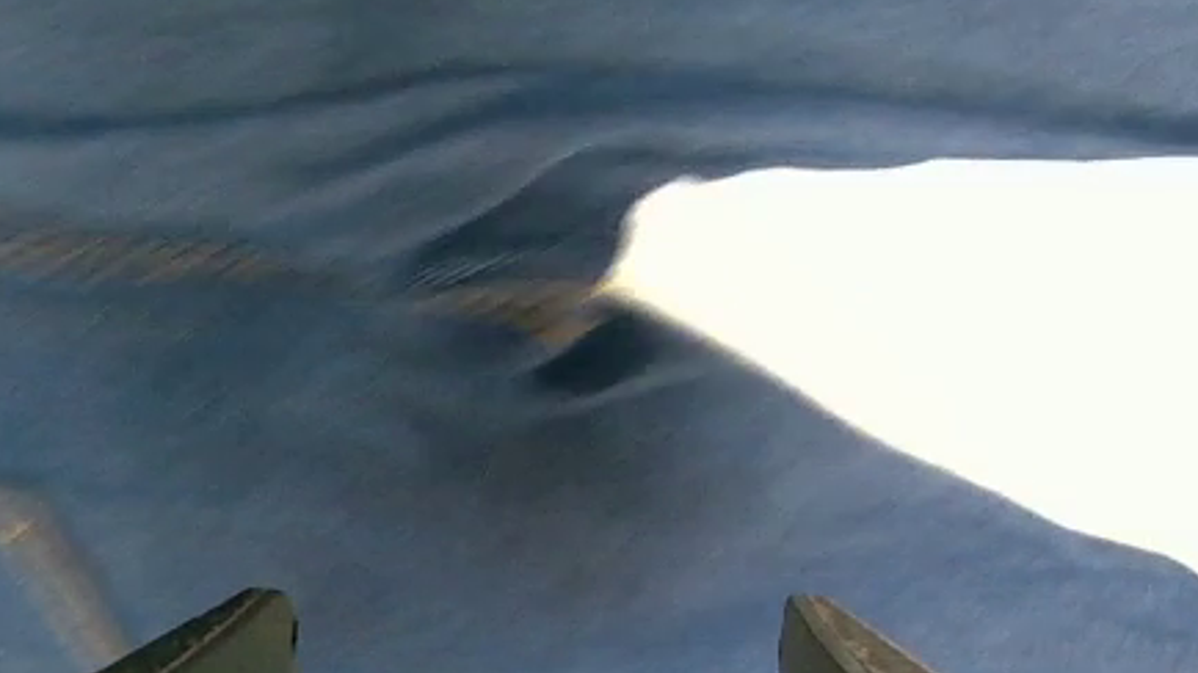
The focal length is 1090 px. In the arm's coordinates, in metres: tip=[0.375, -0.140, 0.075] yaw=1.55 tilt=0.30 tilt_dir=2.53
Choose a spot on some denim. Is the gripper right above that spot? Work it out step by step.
Denim: at (260, 376)
Spot straight below the gripper: (487, 399)
Gap right in the image ~ -0.038 m
Gap up in the image ~ 0.008 m
Image right, in the arm's axes = (cos(yaw), sin(yaw)) = (cos(1.55), sin(1.55)) = (0.021, 1.000)
Image up, in the arm's axes = (-sin(yaw), cos(yaw)) = (-1.000, 0.021)
Move = gap right * image right + gap up * image up = -0.038 * (0.021, 1.000) + 0.008 * (-1.000, 0.021) = (-0.009, -0.038) m
New position = tip + move = (0.375, -0.140) + (-0.009, -0.038) = (0.366, -0.178) m
Distance to move = sqrt((-0.009)**2 + (-0.038)**2) = 0.039 m
Lined up (within 0.02 m)? 0.039 >= 0.02, so no
